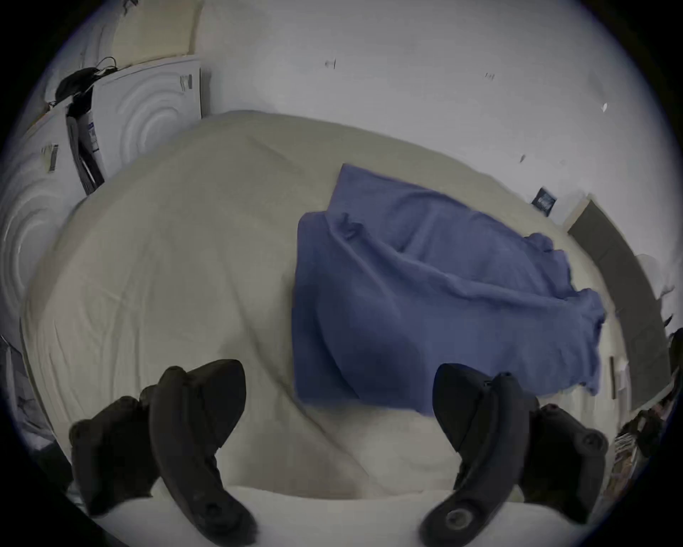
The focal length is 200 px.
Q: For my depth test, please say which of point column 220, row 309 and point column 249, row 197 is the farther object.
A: point column 249, row 197
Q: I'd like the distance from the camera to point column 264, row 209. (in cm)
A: 22.0 cm
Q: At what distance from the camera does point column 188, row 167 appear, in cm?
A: 26.5 cm
